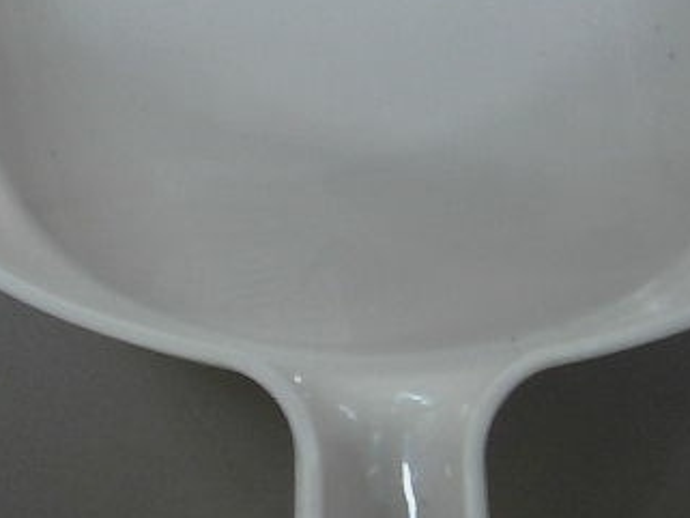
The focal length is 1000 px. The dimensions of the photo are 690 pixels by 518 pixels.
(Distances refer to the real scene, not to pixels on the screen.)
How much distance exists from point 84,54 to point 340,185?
6.7 cm

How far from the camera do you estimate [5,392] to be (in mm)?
252

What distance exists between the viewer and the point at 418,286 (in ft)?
0.722

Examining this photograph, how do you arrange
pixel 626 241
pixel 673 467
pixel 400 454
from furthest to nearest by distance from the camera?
pixel 673 467, pixel 626 241, pixel 400 454

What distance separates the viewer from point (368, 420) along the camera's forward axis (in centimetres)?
15.9

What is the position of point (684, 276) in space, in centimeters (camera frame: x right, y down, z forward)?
(6.6, 0.3, 19.6)

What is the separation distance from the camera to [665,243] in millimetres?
217

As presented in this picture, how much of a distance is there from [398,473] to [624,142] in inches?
4.40

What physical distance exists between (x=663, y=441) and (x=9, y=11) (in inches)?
7.42

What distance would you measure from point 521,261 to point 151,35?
0.101m

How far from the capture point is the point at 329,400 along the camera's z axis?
0.522ft

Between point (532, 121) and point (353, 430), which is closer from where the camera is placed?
point (353, 430)

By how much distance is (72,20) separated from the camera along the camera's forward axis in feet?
0.782

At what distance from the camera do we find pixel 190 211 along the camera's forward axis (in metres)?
0.227

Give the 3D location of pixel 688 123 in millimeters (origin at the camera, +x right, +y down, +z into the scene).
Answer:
(77, -30, 230)

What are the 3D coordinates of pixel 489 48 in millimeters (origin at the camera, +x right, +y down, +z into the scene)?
(34, -49, 241)

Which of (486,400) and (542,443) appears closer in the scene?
(486,400)

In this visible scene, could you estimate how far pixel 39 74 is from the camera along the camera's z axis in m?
0.232

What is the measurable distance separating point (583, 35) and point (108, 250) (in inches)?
4.77

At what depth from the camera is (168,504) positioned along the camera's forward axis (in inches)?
9.57

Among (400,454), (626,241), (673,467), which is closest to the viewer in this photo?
(400,454)

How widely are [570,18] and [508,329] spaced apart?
0.263ft

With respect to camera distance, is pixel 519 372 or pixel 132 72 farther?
pixel 132 72
